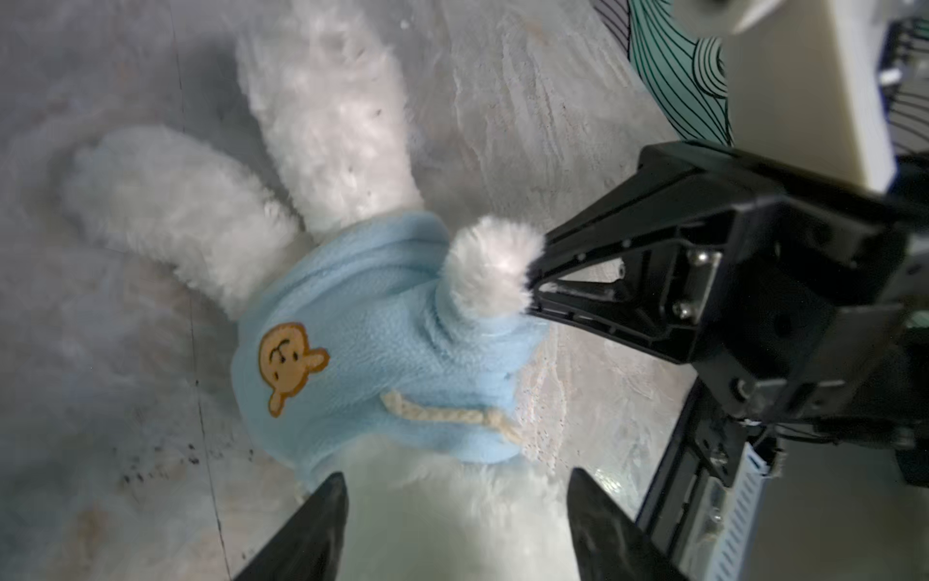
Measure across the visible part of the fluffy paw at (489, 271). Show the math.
Actual size ≈ 3.3 cm
Edges: (478, 317), (504, 218)
Size in the image = √((504 − 478)² + (317 − 218)²) = 102 px
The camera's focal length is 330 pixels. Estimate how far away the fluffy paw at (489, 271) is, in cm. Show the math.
Distance from the camera = focal length × actual size ÷ size in the image = 330 × 3.3 ÷ 102 = 10.7 cm
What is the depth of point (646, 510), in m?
0.29
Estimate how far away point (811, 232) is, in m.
0.09
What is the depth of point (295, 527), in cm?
7.2
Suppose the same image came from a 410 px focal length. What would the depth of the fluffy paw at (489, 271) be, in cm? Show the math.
Distance from the camera = focal length × actual size ÷ size in the image = 410 × 3.3 ÷ 102 = 13.3 cm
